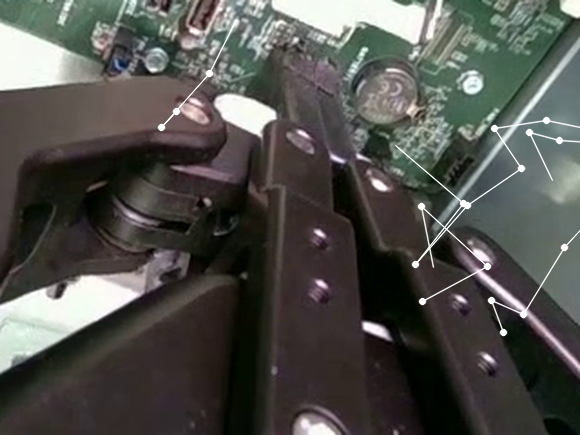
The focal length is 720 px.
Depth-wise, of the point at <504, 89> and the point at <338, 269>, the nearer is the point at <338, 269>.
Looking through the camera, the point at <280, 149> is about 118 mm away.
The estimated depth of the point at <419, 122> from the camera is 241 mm.
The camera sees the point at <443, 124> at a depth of 242 mm.
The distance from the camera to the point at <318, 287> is 88 mm.
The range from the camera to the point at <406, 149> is 248 mm.
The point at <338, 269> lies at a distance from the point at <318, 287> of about 6 mm.
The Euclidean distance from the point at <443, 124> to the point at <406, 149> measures 15 mm.
